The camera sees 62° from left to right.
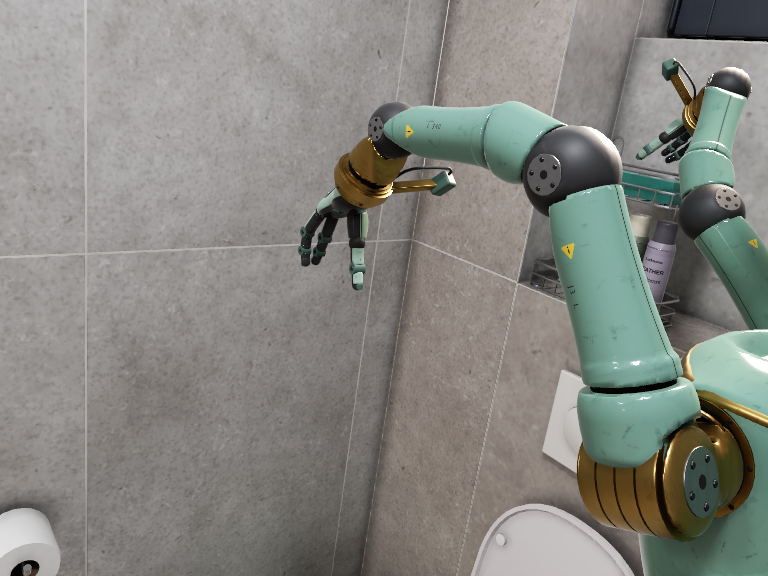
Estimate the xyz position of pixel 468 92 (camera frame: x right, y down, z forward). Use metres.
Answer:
(0.172, -0.397, 1.309)

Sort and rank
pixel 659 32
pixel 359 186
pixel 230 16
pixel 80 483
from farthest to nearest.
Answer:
pixel 659 32, pixel 80 483, pixel 230 16, pixel 359 186

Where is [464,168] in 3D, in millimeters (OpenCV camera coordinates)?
(167, -247, 1335)

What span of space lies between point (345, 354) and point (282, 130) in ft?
1.742

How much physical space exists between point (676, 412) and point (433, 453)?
109.5cm

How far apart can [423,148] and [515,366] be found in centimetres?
76.9

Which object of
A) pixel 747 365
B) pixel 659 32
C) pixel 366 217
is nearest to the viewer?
pixel 747 365

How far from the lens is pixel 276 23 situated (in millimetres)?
1125

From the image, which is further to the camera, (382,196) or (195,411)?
(195,411)

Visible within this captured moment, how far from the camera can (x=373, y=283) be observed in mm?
1453

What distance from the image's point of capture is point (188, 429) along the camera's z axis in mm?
1279

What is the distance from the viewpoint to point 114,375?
1.150 meters

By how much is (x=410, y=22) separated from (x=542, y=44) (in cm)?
28.3

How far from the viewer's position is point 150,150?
1.063 m

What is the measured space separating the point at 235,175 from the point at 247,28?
0.251 meters

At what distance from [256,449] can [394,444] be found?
1.192ft

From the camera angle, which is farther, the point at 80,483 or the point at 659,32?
the point at 659,32

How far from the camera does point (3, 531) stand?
3.433 ft

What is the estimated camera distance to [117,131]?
102.3cm

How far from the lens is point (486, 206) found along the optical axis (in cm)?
129.5

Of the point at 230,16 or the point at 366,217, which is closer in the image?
the point at 366,217

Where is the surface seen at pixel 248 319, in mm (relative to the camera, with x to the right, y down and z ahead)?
(-270, 63, 1283)

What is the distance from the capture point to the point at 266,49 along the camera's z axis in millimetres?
1129
